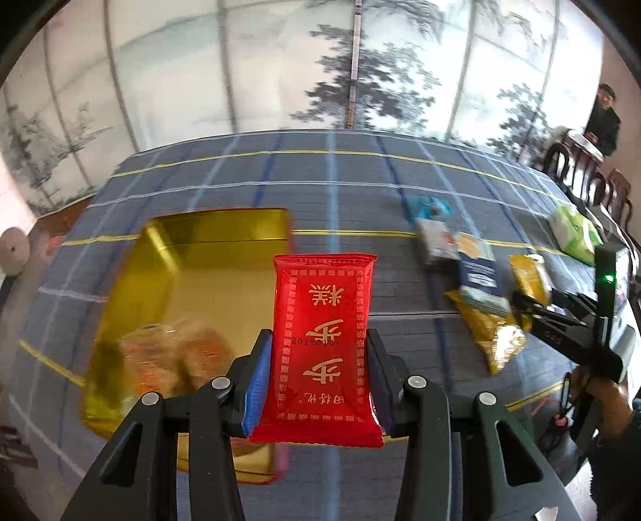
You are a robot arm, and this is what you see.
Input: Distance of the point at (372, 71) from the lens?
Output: Close to 678 mm.
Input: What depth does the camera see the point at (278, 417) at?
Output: Close to 90 mm.
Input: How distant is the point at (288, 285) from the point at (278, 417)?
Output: Around 64 mm.
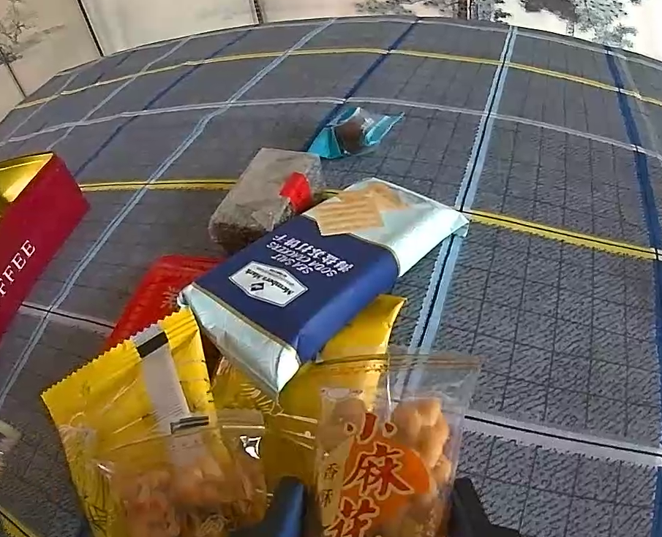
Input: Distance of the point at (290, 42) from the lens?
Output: Close to 444 mm.
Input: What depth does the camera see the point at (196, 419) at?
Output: Close to 128 mm.
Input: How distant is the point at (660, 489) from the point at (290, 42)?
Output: Around 490 mm.
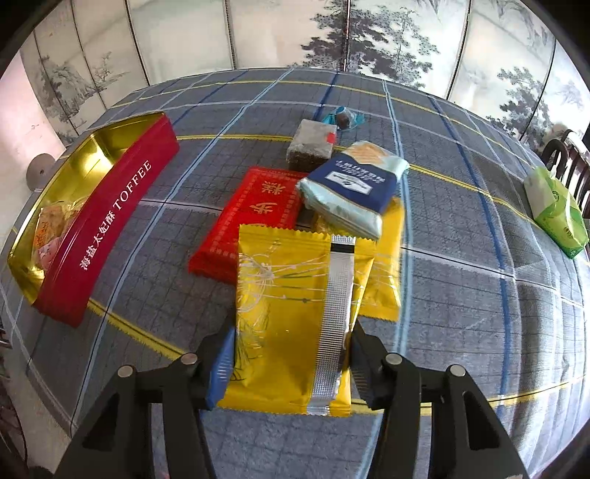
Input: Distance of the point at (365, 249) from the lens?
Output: Close to 114 mm.
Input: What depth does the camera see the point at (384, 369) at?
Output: Close to 67 mm.
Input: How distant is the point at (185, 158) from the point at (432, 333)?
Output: Around 276 mm.
